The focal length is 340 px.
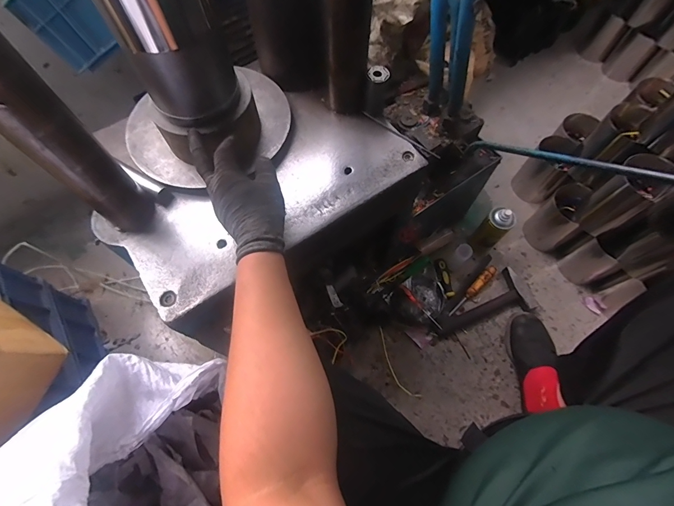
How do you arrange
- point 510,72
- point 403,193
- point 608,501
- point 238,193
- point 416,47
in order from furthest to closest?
point 510,72, point 416,47, point 403,193, point 238,193, point 608,501

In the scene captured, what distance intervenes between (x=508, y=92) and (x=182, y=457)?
142.5cm

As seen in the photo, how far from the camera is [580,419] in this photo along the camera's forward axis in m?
0.358

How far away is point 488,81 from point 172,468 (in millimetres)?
1448

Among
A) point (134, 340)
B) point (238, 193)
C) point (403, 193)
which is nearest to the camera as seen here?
point (238, 193)

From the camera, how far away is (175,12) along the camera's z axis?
0.364 meters

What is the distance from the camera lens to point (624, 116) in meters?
0.811

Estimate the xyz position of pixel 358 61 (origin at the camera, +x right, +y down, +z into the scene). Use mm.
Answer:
(33, -293, 519)

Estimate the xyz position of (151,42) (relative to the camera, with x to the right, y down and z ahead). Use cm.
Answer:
(-20.4, -23.1, 37.1)

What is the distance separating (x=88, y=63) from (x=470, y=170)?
0.756m

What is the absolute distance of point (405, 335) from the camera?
85.8cm

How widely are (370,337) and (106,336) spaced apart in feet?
2.201

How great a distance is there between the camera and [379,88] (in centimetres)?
57.6

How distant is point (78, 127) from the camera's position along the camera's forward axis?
1.237ft

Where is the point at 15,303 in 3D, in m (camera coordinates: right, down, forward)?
(-0.611, 0.095, 0.642)

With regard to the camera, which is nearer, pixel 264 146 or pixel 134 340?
pixel 264 146

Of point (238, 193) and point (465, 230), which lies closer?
point (238, 193)

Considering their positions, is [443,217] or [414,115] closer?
[414,115]

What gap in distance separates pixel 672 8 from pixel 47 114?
1.573 m

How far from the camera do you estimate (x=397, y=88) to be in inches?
29.45

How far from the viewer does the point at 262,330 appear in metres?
0.335

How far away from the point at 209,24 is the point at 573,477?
59.7 centimetres

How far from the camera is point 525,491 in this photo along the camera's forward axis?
30.3cm
